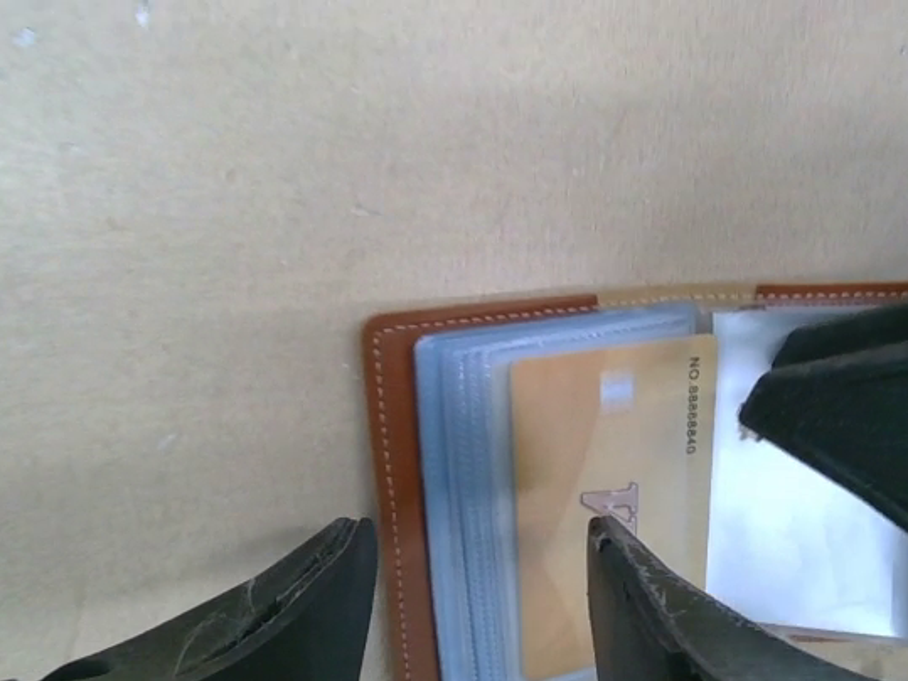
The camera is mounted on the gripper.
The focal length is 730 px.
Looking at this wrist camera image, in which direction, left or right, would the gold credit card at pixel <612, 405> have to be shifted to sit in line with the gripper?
Left

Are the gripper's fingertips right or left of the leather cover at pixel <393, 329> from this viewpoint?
Right

